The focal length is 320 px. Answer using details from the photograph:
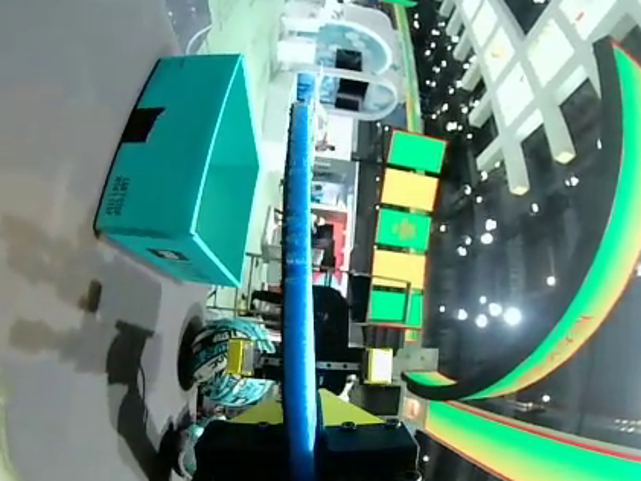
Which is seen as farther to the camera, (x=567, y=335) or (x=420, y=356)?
(x=420, y=356)

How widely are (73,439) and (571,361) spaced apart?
5558 millimetres

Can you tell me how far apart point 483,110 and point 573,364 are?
5397 mm

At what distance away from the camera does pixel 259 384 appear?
0.71 m

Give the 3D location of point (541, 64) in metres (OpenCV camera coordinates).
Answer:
(3.844, -3.251, 4.079)

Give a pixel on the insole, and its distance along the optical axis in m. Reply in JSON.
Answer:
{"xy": [299, 293], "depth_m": 0.086}

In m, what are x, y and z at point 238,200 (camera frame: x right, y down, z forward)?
(-0.193, -0.097, 0.740)

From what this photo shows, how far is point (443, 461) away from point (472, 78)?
28.753 ft

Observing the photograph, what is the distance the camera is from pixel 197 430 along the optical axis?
1.968 feet

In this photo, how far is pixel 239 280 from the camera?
2.238ft

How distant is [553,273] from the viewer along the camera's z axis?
13.630 ft

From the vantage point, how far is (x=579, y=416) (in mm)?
3044

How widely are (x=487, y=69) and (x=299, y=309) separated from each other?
760.3 cm

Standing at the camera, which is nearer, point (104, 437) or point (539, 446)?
point (104, 437)

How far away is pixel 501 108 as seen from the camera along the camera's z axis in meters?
5.29

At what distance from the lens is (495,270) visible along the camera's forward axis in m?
5.50

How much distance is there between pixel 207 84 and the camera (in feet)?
1.32

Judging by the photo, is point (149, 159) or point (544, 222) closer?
point (149, 159)
